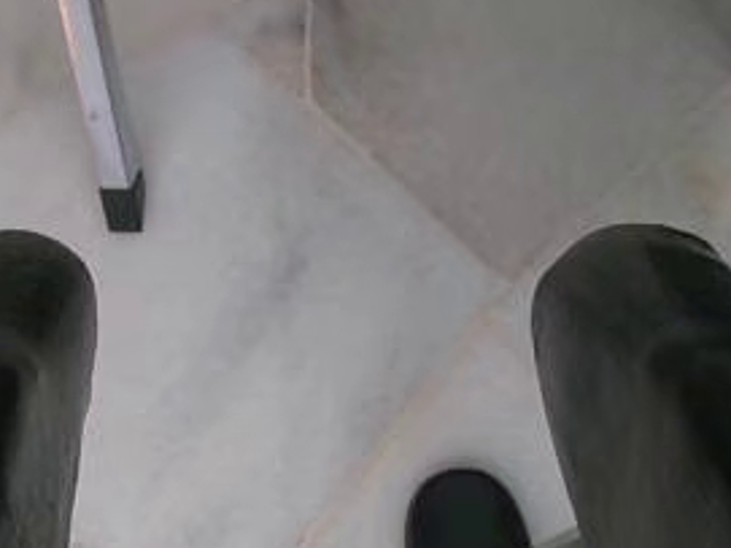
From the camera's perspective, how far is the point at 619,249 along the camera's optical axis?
10.0 cm

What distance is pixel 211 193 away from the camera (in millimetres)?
657

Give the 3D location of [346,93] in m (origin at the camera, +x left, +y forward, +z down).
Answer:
(0.012, 0.665, -0.110)

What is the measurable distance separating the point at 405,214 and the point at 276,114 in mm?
100

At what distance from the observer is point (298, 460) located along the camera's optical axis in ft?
2.08

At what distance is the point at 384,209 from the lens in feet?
2.14

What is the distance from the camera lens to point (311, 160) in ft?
2.16

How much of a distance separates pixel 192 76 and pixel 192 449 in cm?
22.8

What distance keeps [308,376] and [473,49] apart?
0.22 m

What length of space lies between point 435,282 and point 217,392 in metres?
0.14

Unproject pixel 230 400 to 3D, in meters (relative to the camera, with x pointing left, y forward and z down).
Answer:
(0.079, 0.640, 0.075)

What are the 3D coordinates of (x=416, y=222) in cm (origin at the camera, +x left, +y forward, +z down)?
(-3.0, 65.2, -3.0)

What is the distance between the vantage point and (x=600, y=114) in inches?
25.98

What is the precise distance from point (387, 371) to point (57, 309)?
0.55 metres

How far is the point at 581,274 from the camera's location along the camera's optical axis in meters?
0.10

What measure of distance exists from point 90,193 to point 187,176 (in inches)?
2.41

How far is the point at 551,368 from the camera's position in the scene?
10.5 centimetres

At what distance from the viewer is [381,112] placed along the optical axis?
662 mm
